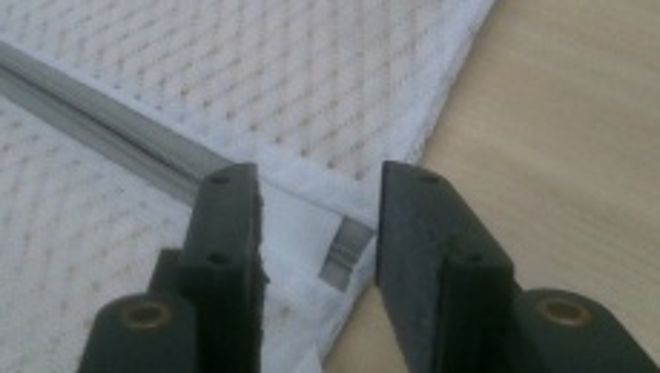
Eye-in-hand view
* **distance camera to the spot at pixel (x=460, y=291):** 7 centimetres
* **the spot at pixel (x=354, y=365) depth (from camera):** 12 centimetres
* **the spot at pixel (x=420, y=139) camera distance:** 15 centimetres
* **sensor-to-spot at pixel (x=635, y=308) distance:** 13 centimetres
